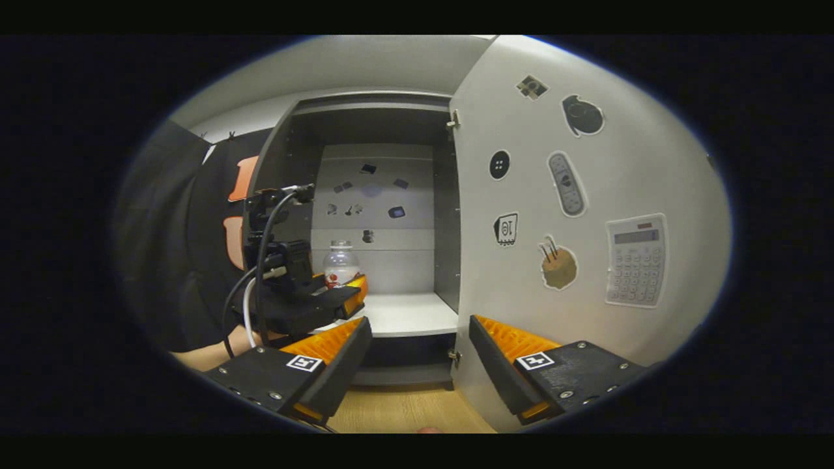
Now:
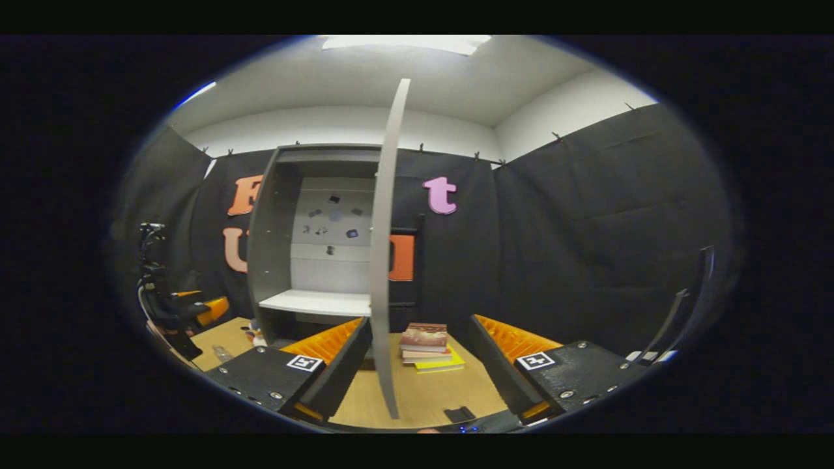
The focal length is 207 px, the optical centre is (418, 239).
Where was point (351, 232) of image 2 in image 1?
[395, 211]
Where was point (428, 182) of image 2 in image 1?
hidden
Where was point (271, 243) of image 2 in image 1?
[283, 229]
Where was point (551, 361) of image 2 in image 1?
on the gripper
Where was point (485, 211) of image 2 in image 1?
hidden
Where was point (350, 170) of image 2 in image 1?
[389, 129]
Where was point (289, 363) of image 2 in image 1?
on the gripper
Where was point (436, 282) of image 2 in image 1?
hidden
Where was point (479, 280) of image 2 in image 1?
hidden
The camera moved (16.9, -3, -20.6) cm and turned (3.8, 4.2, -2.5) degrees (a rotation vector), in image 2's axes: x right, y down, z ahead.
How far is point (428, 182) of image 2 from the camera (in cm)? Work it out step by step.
In image 1: hidden, so can't triangulate
Estimated depth ≈ 107.2 cm
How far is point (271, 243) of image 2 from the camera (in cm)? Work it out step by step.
In image 1: (283, 229)
Lens distortion: too large to triangulate
Estimated depth ≈ 58.2 cm
